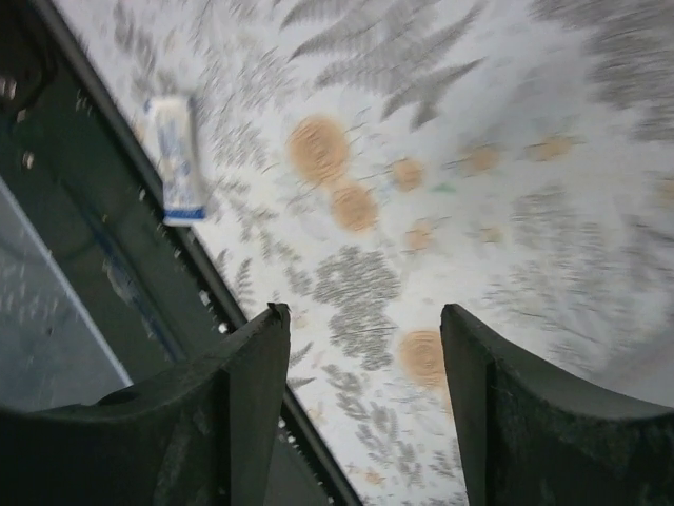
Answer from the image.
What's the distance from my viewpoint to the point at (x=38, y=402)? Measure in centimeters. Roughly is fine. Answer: 46
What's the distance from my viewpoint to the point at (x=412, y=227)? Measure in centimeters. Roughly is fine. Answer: 27
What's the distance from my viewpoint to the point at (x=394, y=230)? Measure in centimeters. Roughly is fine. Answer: 27
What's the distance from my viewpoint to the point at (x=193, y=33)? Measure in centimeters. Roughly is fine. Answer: 29
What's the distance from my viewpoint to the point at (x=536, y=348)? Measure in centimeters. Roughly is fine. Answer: 26
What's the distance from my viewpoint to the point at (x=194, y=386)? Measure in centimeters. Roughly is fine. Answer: 8
